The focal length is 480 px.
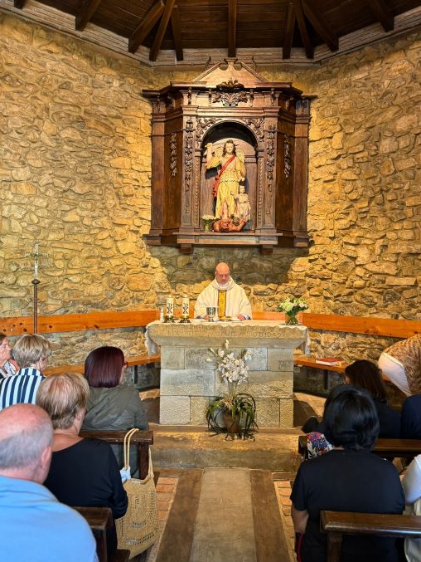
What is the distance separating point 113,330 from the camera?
24.6ft

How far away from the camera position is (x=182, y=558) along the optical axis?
3088 millimetres

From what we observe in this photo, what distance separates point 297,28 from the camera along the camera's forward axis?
7.48m

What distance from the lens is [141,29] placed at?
7251mm

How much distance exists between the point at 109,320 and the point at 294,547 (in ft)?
16.0

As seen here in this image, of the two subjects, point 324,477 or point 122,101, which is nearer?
point 324,477

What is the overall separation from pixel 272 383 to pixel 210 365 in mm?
702

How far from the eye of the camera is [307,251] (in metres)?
7.82

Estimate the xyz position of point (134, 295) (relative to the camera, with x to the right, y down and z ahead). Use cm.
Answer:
(-124, 24, 781)

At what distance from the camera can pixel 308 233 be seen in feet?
25.3

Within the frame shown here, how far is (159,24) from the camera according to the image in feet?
23.7

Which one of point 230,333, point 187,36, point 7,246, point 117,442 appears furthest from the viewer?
point 187,36

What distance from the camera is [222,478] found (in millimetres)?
4362

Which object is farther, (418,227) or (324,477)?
(418,227)

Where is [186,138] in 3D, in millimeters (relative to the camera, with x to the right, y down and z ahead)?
(-372, -2246, 7479)

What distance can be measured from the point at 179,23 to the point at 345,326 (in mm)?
5266

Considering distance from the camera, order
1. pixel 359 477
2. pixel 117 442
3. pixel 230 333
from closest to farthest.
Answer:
pixel 359 477 → pixel 117 442 → pixel 230 333

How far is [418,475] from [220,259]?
6110 mm

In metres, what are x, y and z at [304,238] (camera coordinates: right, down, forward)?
(1.51, -0.68, 7.67)

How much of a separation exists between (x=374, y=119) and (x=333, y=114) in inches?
28.4

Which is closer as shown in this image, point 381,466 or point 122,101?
point 381,466

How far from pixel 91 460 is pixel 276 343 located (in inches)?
129

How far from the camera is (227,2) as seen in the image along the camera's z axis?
689 cm
